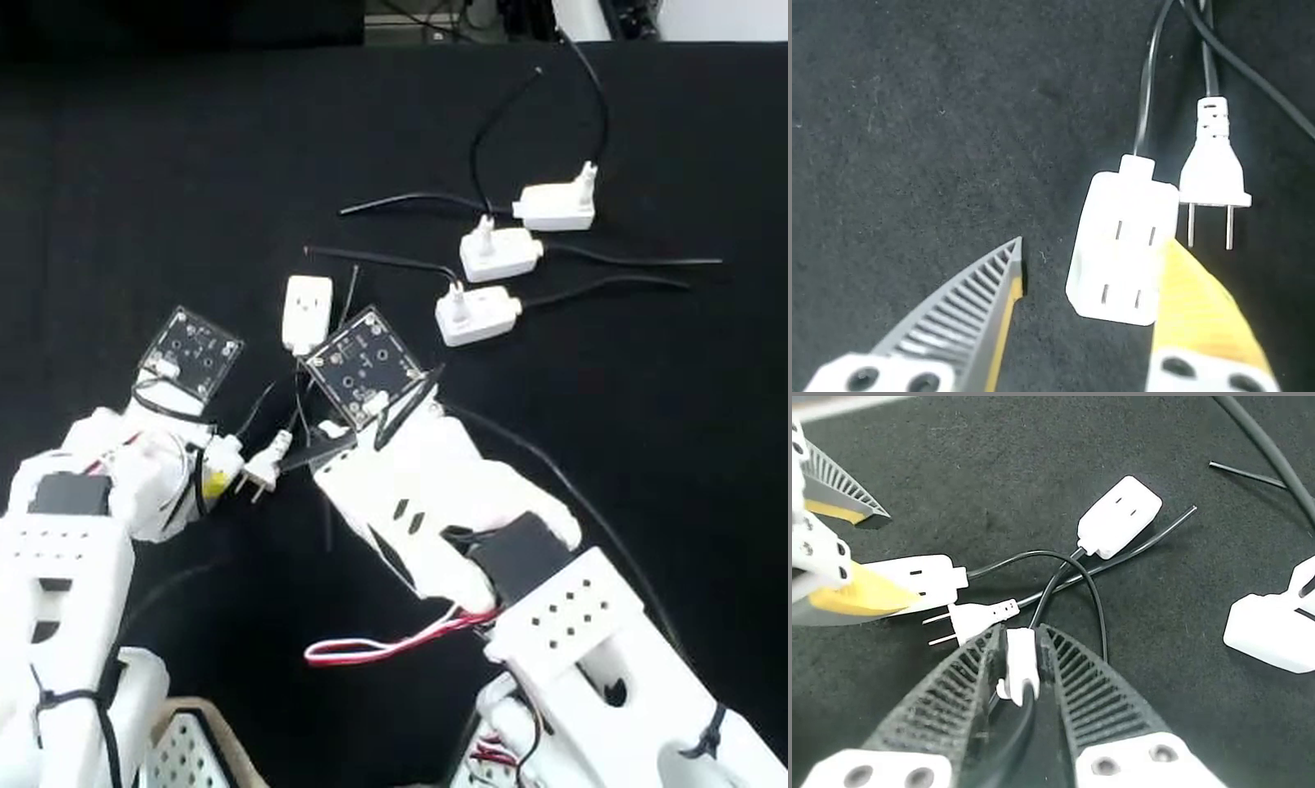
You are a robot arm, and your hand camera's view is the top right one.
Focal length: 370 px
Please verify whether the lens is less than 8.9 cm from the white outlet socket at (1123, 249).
no
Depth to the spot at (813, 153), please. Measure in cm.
~16.6 cm
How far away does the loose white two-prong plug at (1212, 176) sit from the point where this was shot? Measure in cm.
~12.2 cm
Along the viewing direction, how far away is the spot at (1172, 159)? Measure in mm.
~135 mm
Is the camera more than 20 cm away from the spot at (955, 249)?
no
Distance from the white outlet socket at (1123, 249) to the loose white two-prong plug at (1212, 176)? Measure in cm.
~3.9 cm
